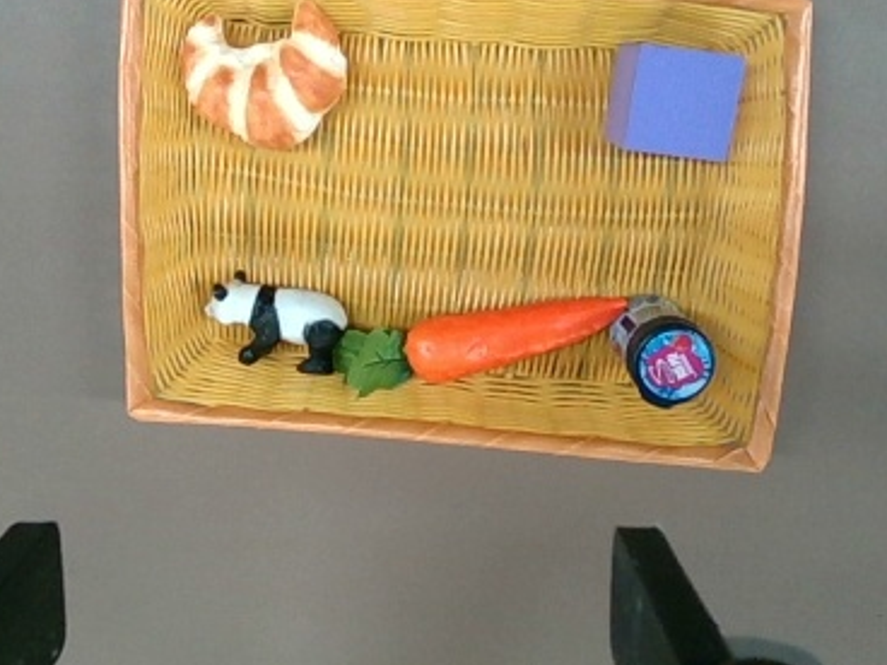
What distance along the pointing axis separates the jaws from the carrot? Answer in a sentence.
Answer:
That'd be 16.7 inches.
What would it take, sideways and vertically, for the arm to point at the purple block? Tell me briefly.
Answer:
Just 6.6 inches right and 4.1 inches up.
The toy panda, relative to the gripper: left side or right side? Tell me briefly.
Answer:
Left, no doubt.
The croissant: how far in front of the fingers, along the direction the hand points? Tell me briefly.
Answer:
15.9 inches.
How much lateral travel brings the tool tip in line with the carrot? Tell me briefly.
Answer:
2.4 inches right, roughly.
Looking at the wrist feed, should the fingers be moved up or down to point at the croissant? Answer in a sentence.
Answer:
Shift up, then it points at the croissant.
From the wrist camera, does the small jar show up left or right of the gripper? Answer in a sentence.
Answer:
The answer is right.
